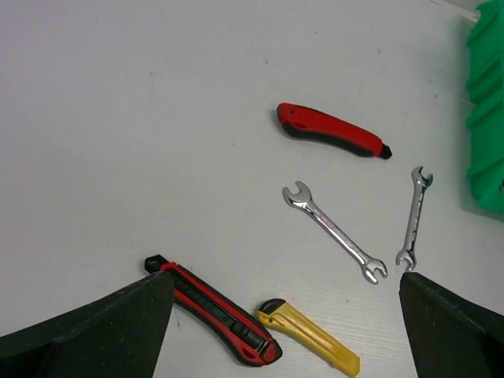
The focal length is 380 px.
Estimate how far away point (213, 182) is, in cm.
41.4
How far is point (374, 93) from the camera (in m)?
0.523
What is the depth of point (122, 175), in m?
0.386
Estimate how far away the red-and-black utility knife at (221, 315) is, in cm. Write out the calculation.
Actual size ≈ 15.1 cm
Opposite edges: (156, 256), (272, 362)
Size in the image = √((272 - 156)² + (362 - 256)²) = 157 px
Distance from the camera = focal length · actual size / size in the image = 380 · 15.1 / 157 = 36.5 cm
